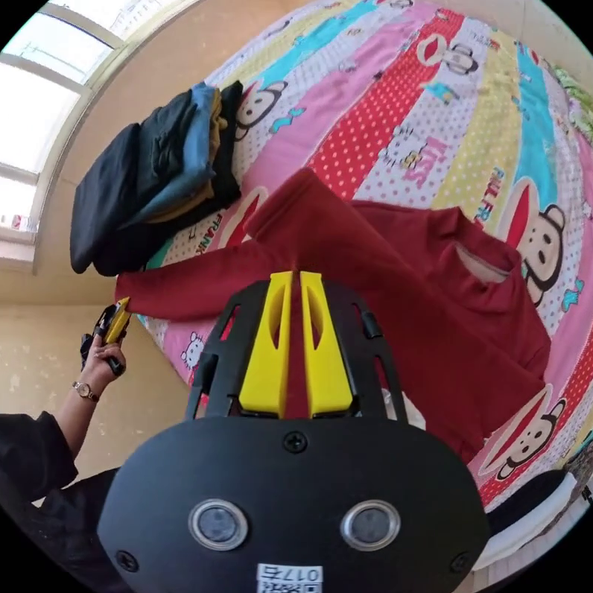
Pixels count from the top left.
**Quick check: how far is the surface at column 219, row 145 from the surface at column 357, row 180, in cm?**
~31.4 centimeters

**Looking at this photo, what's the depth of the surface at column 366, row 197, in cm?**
~30.4 centimeters

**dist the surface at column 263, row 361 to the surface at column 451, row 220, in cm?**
~32.6 centimeters

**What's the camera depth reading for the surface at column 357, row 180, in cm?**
~30.8 centimeters

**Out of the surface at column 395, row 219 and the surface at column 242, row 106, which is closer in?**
the surface at column 395, row 219

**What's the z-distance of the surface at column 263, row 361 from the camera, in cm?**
~7.3 centimeters

